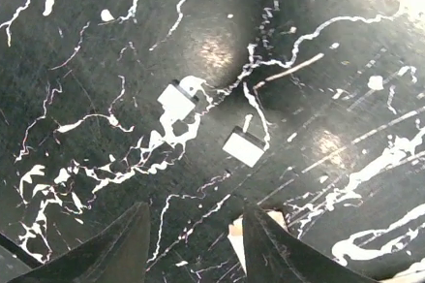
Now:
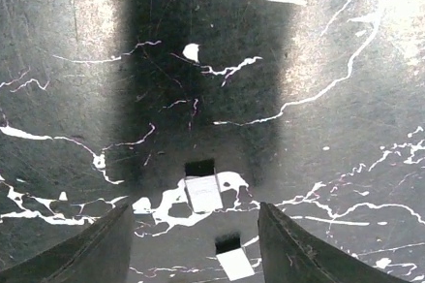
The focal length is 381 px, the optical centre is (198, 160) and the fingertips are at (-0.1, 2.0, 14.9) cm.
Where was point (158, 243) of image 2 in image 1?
[186, 164]
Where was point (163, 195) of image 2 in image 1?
[161, 122]
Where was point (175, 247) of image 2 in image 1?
[200, 161]
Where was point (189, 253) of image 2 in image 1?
[212, 161]
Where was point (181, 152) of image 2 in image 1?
[148, 83]
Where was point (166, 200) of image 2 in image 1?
[165, 125]
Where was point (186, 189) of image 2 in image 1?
[169, 108]
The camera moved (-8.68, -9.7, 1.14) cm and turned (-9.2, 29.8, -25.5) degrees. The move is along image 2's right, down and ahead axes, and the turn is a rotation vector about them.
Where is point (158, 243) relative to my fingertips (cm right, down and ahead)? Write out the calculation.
In image 1: (186, 164)
Lens distortion: small
Without the rotation = (186, 164) rotated by (9.2, -29.8, 25.5) degrees = (-16, 42)
Shift in y = 42 - 243 = -201 px
Pixels from centre = 42 - 160 = -118 px
Depth = (focal length · move down - pixels from centre · move ahead) / shift = (381 · (-9.7) - (-118) · 1.14) / (-201) = (-3695.7 - (-134.52)) / (-201) = -3561.18 / (-201) = 17.7 cm
Right of the camera = (x - centre x) · depth / focal length = (158 - 198) · 17.7 / 381 = -1.9 cm
Down from the camera = (y - centre y) · depth / focal length = (243 - 160) · 17.7 / 381 = 3.9 cm
From the fingertips = (right, down, depth) - fingertips = (-1.9, 3.9, 17.7) - (-0.1, 2.0, 14.9) = (-1.8, 1.9, 2.8) cm
Would closing now pinch that exact spot? no
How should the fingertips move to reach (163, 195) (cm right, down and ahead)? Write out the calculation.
In image 1: (161, 122)
Lens distortion: small
Without the rotation = (161, 122) rotated by (9.2, -29.8, 25.5) degrees = (-27, -22)
Shift in y = -22 - 195 = -217 px
Pixels from centre = -22 - 160 = -182 px
Depth = (focal length · move down - pixels from centre · move ahead) / shift = (381 · (-9.7) - (-182) · 1.14) / (-217) = (-3695.7 - (-207.48)) / (-217) = -3488.22 / (-217) = 16.1 cm
Right of the camera = (x - centre x) · depth / focal length = (163 - 198) · 16.1 / 381 = -1.5 cm
Down from the camera = (y - centre y) · depth / focal length = (195 - 160) · 16.1 / 381 = 1.5 cm
From the fingertips = (right, down, depth) - fingertips = (-1.5, 1.5, 16.1) - (-0.1, 2.0, 14.9) = (-1.4, -0.5, 1.2) cm
Would closing now pinch that exact spot? maybe
